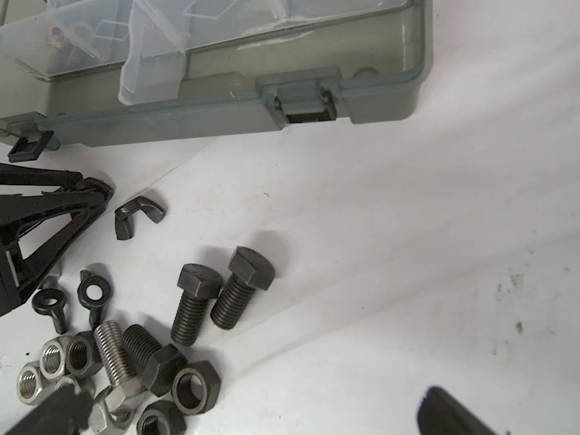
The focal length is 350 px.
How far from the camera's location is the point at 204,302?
190 mm

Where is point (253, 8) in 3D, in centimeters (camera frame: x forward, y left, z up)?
(19.7, 2.2, 11.2)

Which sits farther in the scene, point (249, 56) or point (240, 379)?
point (249, 56)

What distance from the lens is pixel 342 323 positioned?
183 mm

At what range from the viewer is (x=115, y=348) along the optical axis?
202 mm

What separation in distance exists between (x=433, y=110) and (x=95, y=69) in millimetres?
246

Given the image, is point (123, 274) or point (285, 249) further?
point (123, 274)

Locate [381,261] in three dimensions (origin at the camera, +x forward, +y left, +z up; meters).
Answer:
(0.183, -0.044, -0.020)

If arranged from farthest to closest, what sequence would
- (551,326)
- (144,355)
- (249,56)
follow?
(249,56)
(144,355)
(551,326)

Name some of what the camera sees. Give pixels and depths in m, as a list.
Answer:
- silver screw (116,366): 0.197 m

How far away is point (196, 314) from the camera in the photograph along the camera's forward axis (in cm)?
19.0

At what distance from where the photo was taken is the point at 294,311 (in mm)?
190

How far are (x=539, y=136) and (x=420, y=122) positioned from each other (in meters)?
0.049

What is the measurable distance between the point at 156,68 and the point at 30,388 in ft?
0.721

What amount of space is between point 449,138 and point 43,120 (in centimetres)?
23.6

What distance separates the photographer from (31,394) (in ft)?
0.726

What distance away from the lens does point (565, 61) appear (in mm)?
174

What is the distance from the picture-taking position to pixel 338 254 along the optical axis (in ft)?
0.619
